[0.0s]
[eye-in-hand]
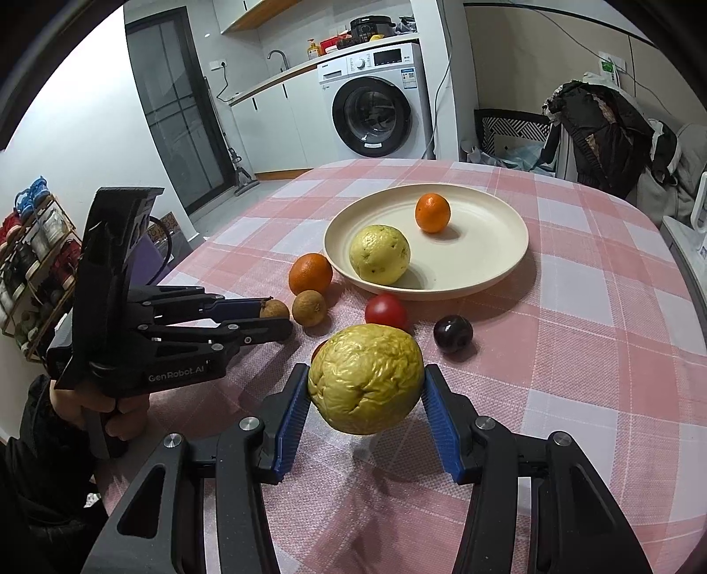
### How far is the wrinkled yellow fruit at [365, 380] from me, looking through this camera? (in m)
Around 0.093 m.

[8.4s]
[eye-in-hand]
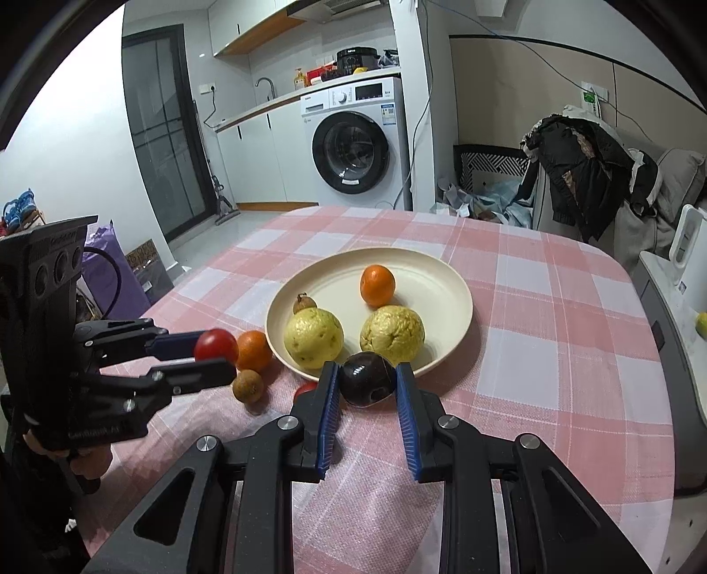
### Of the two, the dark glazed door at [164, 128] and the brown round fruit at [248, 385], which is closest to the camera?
The brown round fruit sits closer.

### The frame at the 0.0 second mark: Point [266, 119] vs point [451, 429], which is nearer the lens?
Point [451, 429] is nearer the lens.

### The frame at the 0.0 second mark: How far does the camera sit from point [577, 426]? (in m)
0.113 m, roughly.

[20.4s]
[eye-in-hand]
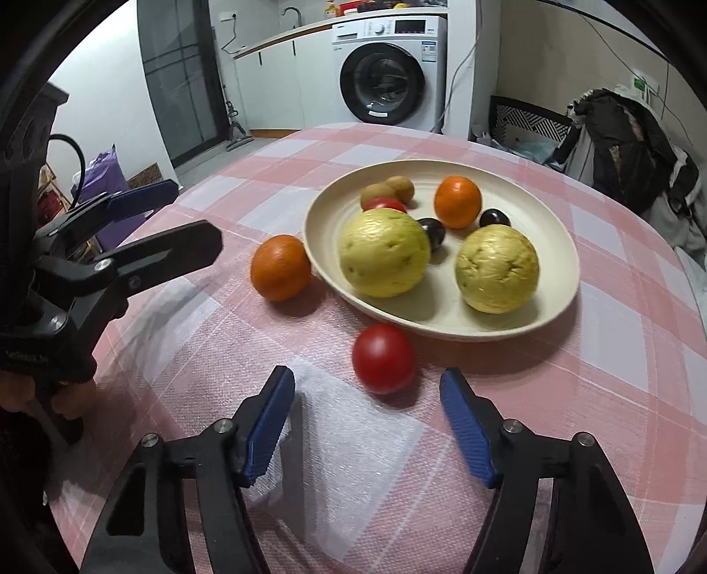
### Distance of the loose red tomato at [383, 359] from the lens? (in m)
Approximately 0.113 m.

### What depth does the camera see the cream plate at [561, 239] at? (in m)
I'd estimate 0.160 m.

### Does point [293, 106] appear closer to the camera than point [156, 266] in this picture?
No

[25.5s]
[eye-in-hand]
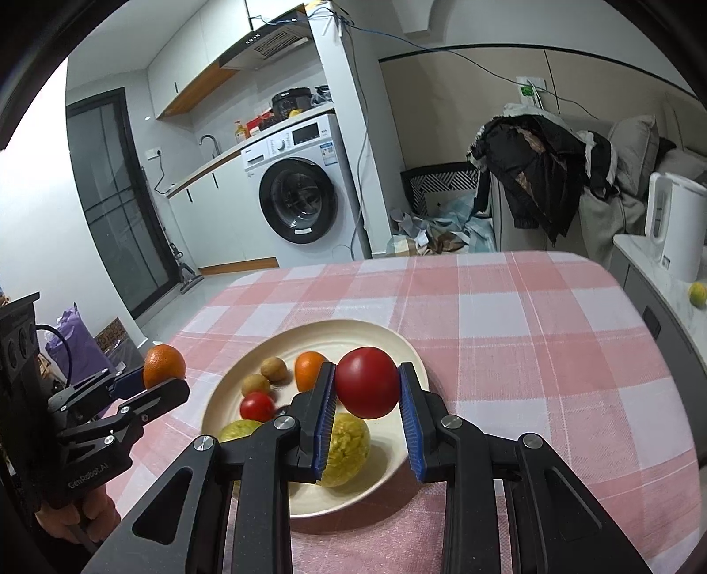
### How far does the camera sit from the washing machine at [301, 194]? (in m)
It's about 1.507 m away.

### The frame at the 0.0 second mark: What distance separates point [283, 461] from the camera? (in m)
Roughly 0.066 m from the viewpoint.

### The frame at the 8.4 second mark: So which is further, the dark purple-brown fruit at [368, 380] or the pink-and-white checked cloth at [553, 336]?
My answer is the pink-and-white checked cloth.

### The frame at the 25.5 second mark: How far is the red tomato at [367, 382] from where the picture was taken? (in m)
Estimated at 0.105 m.

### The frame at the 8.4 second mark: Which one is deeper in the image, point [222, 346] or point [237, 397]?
It would be point [237, 397].

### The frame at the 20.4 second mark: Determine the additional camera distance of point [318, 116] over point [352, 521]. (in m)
Point [318, 116] is 1.437 m farther back.

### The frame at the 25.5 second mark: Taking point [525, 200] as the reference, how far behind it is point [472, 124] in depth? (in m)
Around 0.563 m, I think.

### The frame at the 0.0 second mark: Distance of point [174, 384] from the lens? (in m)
Maybe 0.116 m.

